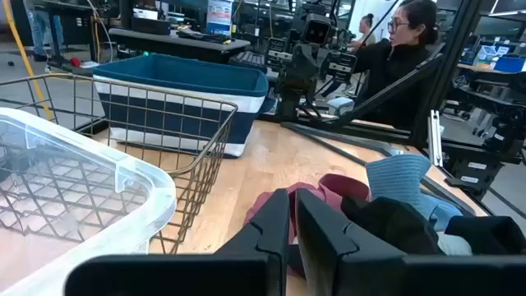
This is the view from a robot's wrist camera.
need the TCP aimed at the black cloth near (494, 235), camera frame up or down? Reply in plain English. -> Move down in the image.
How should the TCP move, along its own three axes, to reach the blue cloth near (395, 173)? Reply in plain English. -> Shift 5.8 inches right, 3.2 inches down and 7.8 inches forward.
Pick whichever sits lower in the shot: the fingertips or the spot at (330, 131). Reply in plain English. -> In the shot, the fingertips appear lower than the spot at (330, 131).
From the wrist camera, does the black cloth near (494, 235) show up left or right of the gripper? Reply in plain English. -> Right for the black cloth near (494, 235).
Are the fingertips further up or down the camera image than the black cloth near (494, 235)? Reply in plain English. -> The fingertips are further up in the camera image.
